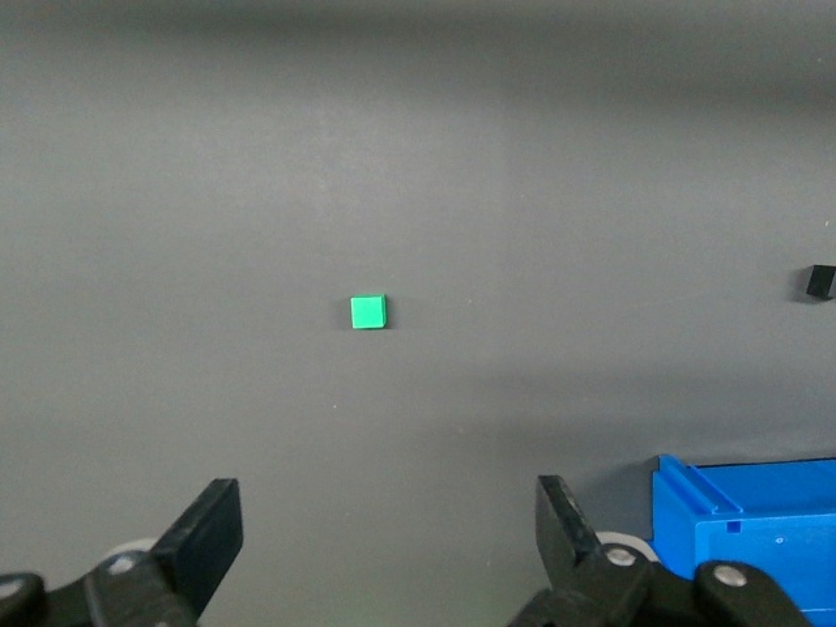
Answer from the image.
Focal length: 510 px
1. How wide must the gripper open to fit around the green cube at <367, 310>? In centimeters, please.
4.2 cm
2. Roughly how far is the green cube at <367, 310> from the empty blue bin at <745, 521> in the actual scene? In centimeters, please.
43.5 cm
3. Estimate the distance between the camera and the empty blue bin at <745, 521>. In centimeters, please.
48.2 cm
